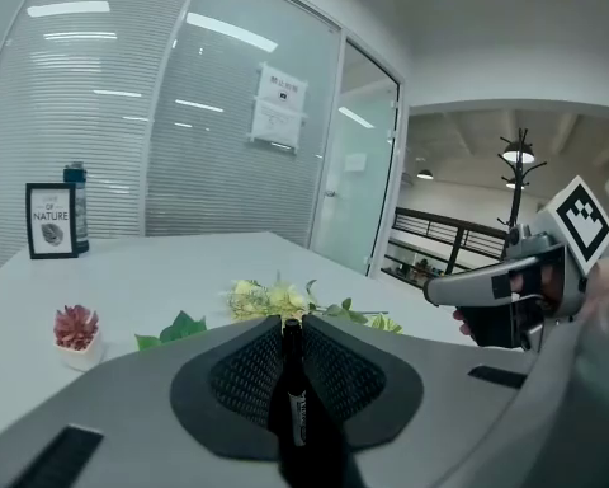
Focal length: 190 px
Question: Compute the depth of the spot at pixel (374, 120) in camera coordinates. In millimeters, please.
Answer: Around 1641 millimeters.

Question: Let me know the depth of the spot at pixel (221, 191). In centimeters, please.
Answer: Around 97.3 centimeters.

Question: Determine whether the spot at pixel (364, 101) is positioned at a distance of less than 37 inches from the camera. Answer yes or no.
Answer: No.

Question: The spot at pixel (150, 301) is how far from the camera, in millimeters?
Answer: Around 303 millimeters.

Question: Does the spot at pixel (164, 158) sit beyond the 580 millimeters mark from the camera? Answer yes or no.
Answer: Yes.

